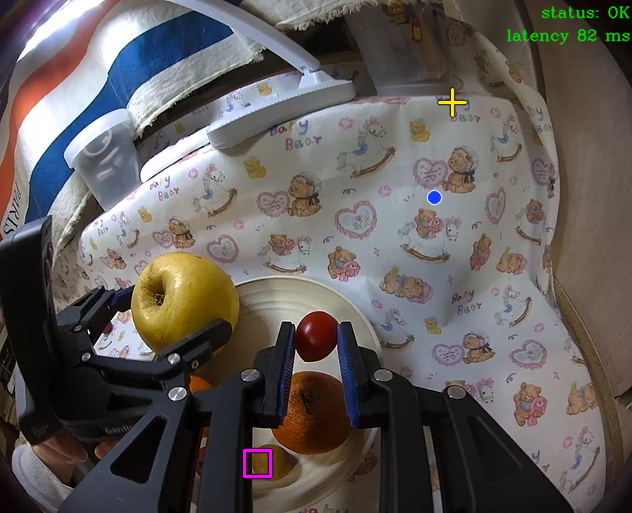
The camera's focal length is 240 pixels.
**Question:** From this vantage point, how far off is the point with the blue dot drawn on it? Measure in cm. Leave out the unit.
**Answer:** 17.0

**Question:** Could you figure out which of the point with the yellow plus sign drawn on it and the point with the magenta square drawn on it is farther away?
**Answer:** point with the yellow plus sign drawn on it

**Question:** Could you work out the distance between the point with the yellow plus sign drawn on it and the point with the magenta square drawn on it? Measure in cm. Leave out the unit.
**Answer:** 27.6

